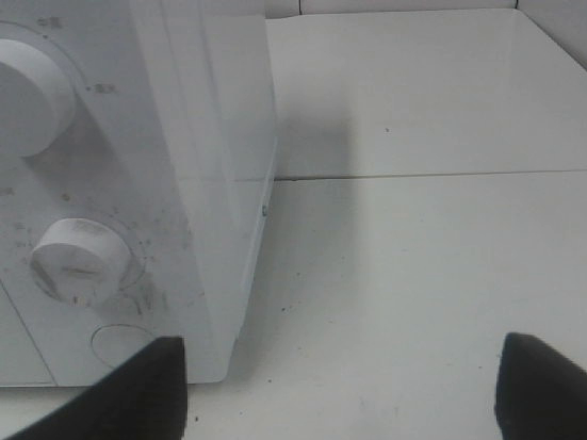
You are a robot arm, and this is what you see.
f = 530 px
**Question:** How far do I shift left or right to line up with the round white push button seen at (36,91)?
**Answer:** Left 101 mm

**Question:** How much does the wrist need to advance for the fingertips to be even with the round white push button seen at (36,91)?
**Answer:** 87 mm

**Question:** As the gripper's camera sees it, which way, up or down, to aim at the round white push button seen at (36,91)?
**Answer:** Up

